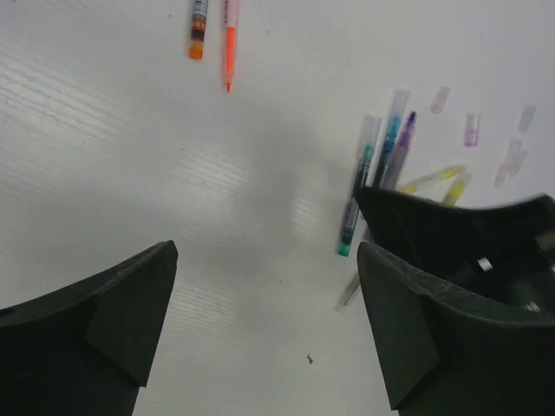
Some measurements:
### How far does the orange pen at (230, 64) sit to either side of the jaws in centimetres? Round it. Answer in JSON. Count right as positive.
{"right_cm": -3}

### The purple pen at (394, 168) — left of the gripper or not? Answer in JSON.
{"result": false}

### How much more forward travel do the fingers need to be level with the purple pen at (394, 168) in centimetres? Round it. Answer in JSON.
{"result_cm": 18}

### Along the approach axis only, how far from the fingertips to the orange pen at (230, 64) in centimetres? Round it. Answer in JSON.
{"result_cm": 16}

